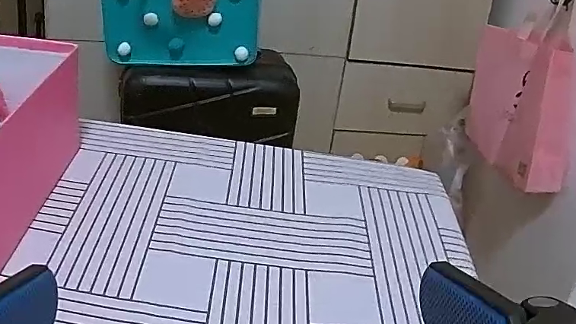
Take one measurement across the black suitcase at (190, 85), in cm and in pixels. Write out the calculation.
Actual span ≈ 34.8 cm
Opposite edges: (119, 75), (299, 102)
Span in pixels = √((299 - 119)² + (102 - 75)²) = 182 px
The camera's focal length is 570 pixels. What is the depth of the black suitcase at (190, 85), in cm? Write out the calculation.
Distance = focal length · actual span / span in pixels = 570 · 34.8 / 182 = 109.0 cm
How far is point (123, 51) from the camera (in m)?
1.052
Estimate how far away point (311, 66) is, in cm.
128.4
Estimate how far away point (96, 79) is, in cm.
126.3
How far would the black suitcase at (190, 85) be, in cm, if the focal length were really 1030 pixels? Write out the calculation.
Distance = focal length · actual span / span in pixels = 1030 · 34.8 / 182 = 196.9 cm
